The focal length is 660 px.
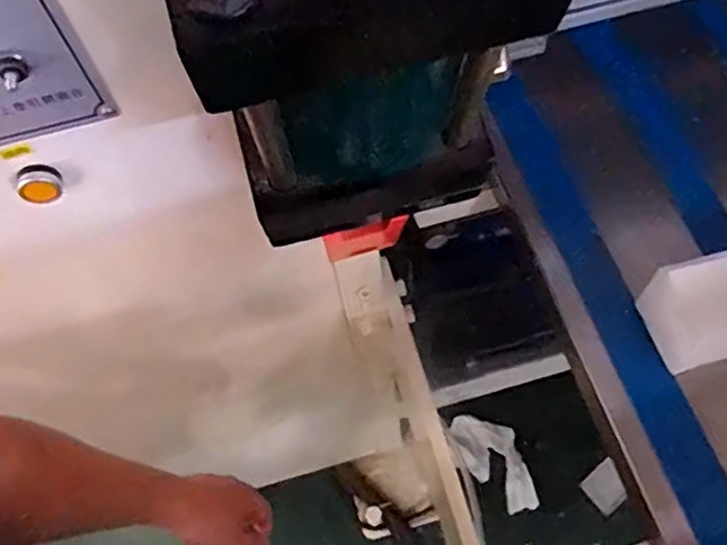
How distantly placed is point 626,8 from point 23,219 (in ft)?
1.85

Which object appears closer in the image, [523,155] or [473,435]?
[523,155]

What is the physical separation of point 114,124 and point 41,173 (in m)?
0.07

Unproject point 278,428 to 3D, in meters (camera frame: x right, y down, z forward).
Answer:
(-0.138, 0.256, 1.083)

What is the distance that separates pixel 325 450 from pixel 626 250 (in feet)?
2.24

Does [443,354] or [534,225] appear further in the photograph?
[443,354]

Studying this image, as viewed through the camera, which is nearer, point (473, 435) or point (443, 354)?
point (443, 354)

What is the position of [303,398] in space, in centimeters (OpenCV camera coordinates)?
(-8.9, 18.9, 99.3)

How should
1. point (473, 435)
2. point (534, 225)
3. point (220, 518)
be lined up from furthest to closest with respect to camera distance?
point (473, 435)
point (534, 225)
point (220, 518)

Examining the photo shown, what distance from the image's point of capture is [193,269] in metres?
0.63

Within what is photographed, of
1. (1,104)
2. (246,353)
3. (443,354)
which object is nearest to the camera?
(1,104)

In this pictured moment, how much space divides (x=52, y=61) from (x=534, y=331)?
1.03 m

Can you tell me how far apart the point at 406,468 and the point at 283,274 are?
0.83 meters

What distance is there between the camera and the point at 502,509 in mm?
1330

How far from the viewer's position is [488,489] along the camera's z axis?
1.35m

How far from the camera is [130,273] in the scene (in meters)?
0.61

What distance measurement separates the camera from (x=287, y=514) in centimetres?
132.8

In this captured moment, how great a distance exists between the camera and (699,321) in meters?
0.62

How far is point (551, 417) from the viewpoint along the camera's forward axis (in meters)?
1.39

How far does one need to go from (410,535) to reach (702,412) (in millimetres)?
780

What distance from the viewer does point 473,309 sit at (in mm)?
1201

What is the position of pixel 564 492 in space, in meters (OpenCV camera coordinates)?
(0.415, 0.456, 1.349)

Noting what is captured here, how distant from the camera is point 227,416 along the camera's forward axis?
97.4 centimetres
